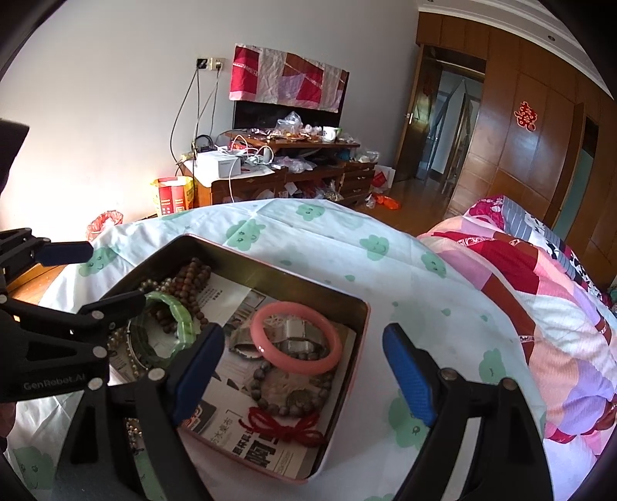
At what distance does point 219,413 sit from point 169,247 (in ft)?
0.529

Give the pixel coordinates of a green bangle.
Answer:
(181,312)

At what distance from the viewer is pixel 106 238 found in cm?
25.0

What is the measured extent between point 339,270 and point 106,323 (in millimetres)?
250

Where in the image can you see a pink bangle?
(301, 362)

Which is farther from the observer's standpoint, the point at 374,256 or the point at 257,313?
the point at 374,256

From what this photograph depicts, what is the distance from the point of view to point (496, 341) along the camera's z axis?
0.204m

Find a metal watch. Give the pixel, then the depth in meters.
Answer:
(297, 339), 0.174 meters

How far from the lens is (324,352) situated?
183mm

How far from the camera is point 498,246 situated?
1.748 ft

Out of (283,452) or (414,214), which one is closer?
(283,452)

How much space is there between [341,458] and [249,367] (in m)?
0.102

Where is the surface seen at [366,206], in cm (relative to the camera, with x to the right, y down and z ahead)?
(59.4, -51.2, 205.7)

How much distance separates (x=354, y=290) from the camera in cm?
26.7

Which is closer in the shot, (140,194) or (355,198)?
(140,194)

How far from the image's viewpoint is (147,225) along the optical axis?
29.1 cm

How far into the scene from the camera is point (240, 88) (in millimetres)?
1009

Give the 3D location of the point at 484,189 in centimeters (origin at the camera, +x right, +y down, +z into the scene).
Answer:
(214.8, -86.2, 205.2)

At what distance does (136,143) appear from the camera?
3.167 ft

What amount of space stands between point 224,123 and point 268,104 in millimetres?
303

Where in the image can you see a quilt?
(539, 308)

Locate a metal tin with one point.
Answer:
(358,328)
